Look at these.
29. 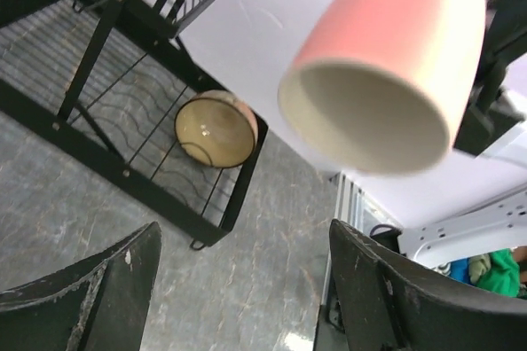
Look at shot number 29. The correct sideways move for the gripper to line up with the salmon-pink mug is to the right.
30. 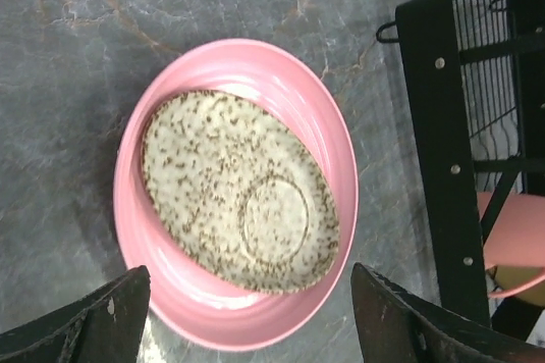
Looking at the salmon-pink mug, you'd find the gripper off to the left in this shot.
